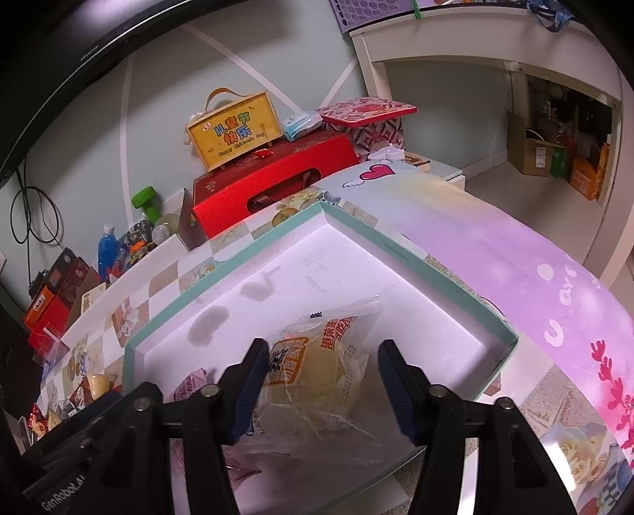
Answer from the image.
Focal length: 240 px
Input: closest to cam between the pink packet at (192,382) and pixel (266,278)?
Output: the pink packet at (192,382)
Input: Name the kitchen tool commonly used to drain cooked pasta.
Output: A colander
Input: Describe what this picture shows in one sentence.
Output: A black robotic gripper reaches over a shallow white tray with a green rim that holds packaged items, on a cluttered table with a red box, a yellow box and bottles behind it.
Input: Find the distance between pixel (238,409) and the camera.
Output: 3 inches
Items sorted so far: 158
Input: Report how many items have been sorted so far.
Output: 158 items
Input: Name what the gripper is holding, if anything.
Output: Nothing; its jaws are open around a clear packet
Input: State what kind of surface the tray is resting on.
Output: The tray is on a table with a patterned, checkered covering.
